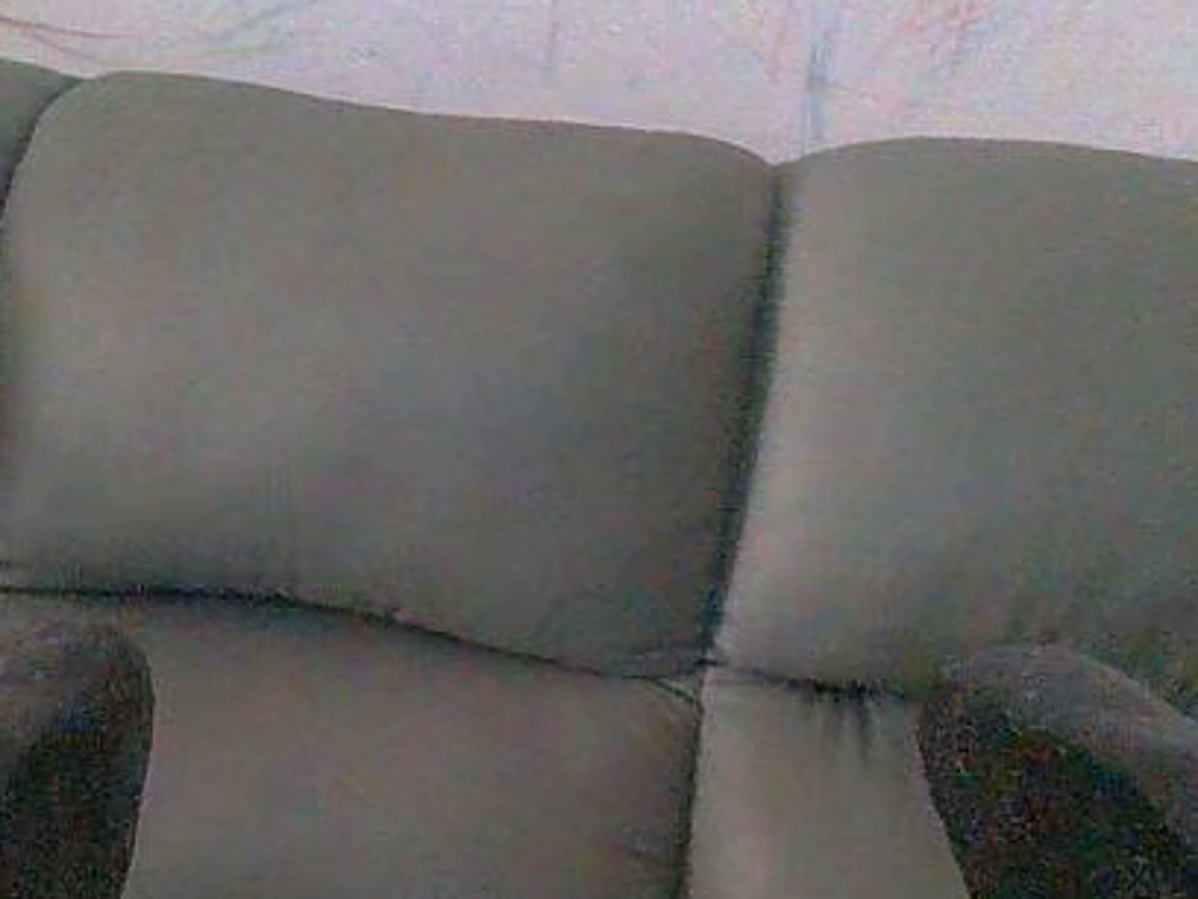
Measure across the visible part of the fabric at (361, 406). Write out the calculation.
Real span ≈ 32.2 cm
Endpoints: (337, 604), (399, 111)
Span in pixels = √((399 - 337)² + (604 - 111)²) = 497 px
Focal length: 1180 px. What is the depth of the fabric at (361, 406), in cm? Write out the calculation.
Depth = focal length · real span / span in pixels = 1180 · 32.2 / 497 = 76.5 cm
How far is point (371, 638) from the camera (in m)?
0.782
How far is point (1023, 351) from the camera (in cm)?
67.6
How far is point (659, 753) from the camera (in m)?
0.758
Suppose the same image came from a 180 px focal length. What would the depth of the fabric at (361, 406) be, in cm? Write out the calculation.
Depth = focal length · real span / span in pixels = 180 · 32.2 / 497 = 11.7 cm
